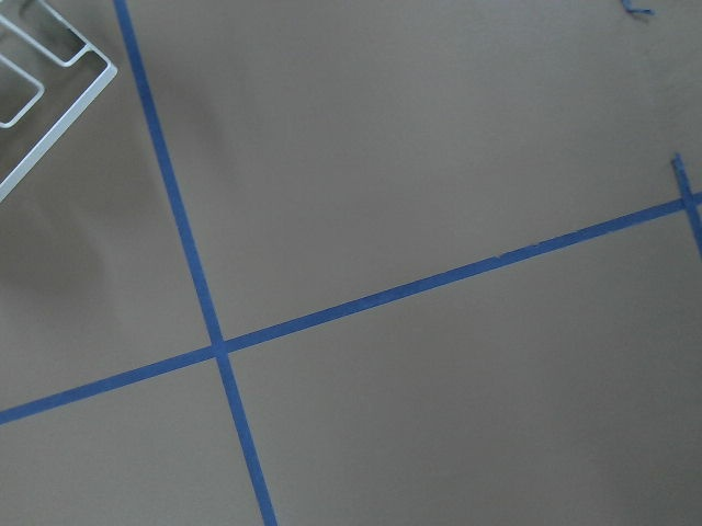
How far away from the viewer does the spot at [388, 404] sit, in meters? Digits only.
0.406
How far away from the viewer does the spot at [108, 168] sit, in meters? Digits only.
0.405
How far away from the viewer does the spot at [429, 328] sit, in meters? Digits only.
0.408
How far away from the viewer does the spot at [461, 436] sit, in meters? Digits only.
0.406
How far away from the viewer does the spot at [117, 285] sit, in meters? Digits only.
0.403
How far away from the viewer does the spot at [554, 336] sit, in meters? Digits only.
0.411
